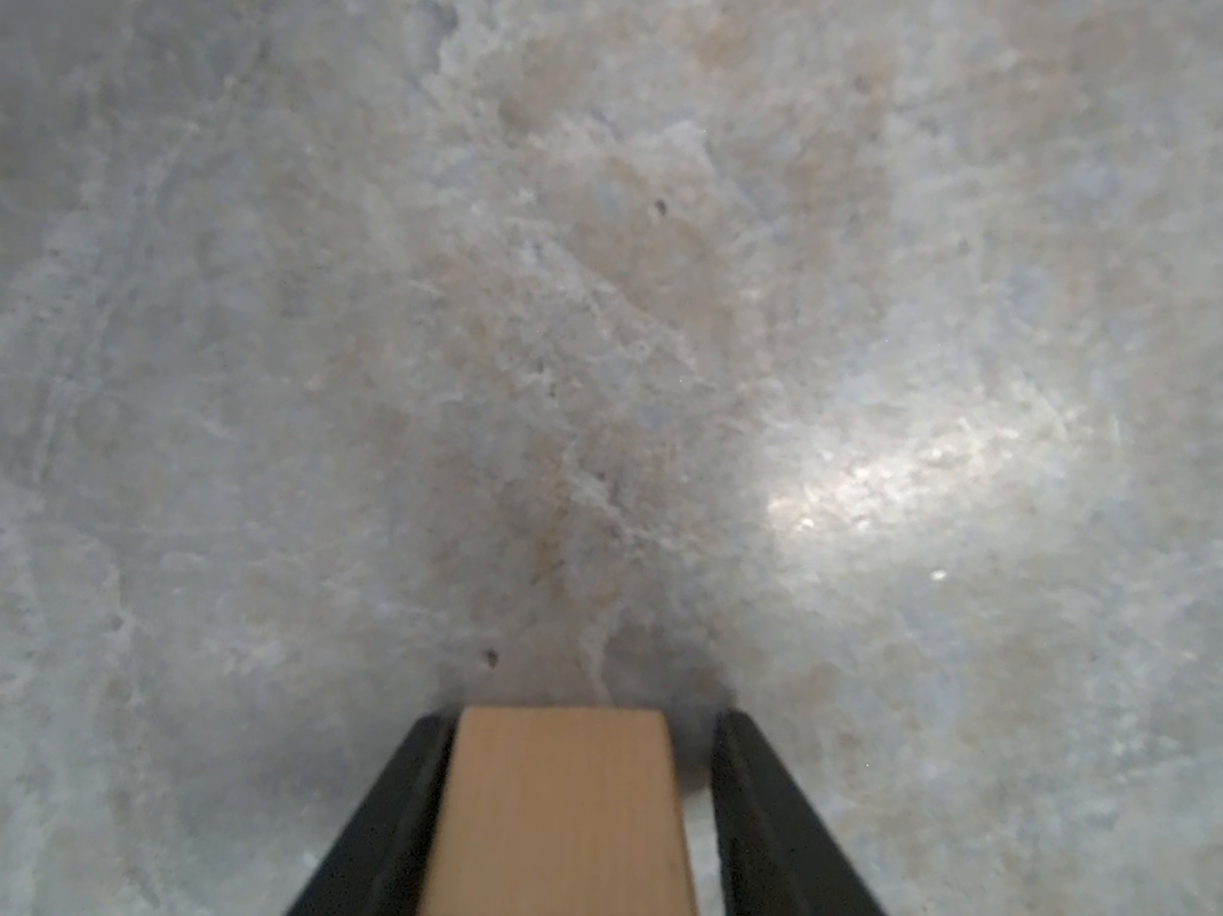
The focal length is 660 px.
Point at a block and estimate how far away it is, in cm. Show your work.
Pixel: (557, 855)
Endpoints: (437, 825), (682, 825)
Size in the image = 682 − 437 = 245 px
Physical size ≈ 2.8 cm
Depth = focal length × physical size ÷ size in the image = 660 × 2.8 ÷ 245 = 7.5 cm
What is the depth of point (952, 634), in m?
0.092
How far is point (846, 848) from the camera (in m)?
0.101
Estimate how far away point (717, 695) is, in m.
0.094
